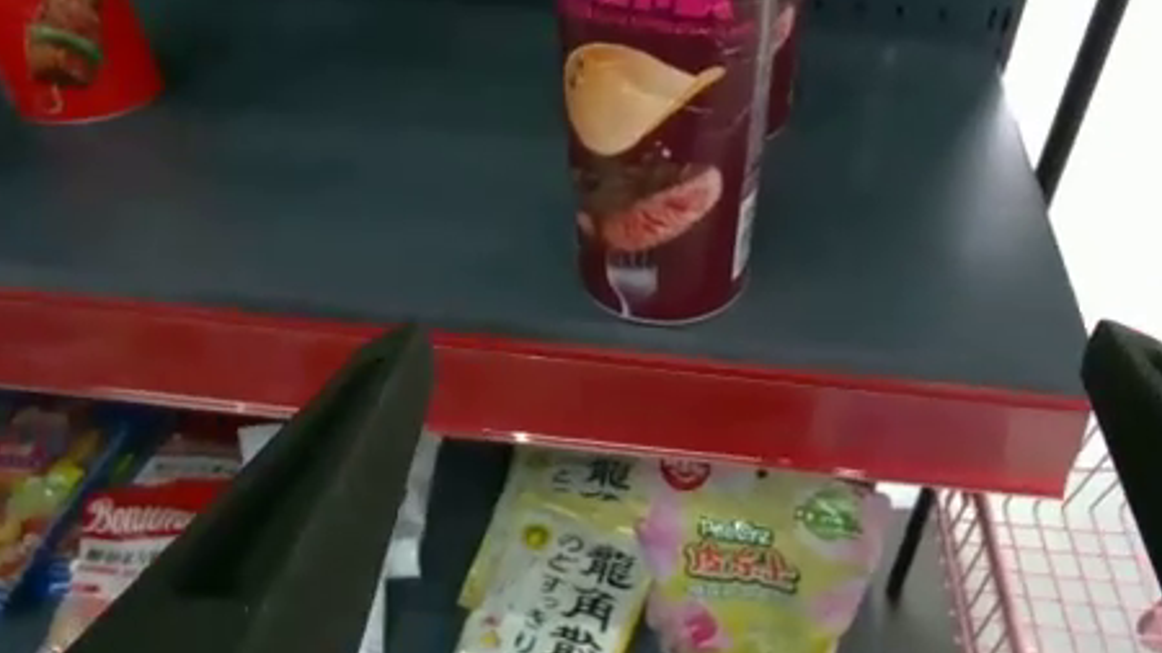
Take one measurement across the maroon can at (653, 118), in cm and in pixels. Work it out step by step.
Actual size ~ 6.2 cm
Opposite edges: (566, 118), (765, 118)
Size in the image = 765 - 566 = 199 px
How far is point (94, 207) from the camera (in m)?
0.365
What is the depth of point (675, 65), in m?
0.243
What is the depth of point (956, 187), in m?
0.391
